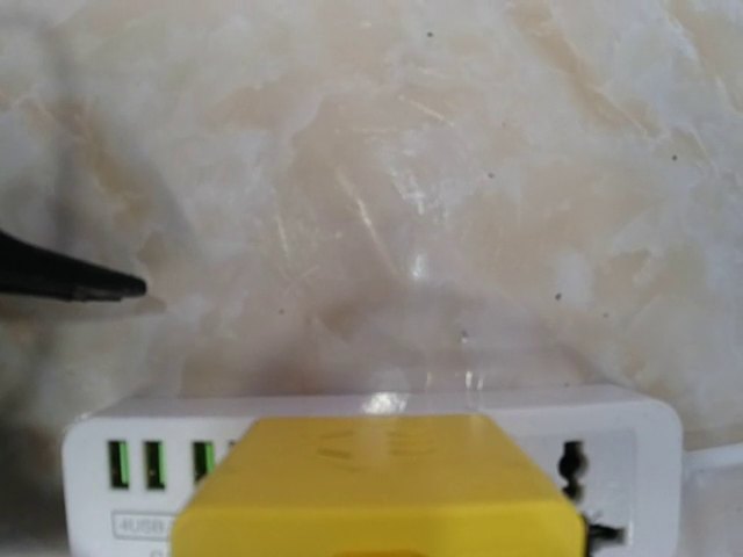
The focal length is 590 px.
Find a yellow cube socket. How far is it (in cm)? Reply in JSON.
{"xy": [365, 486], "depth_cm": 8.5}
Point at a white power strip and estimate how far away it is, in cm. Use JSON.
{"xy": [132, 463], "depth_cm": 13.7}
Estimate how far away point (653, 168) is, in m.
0.176
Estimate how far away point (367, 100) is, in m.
0.174
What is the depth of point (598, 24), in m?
0.178
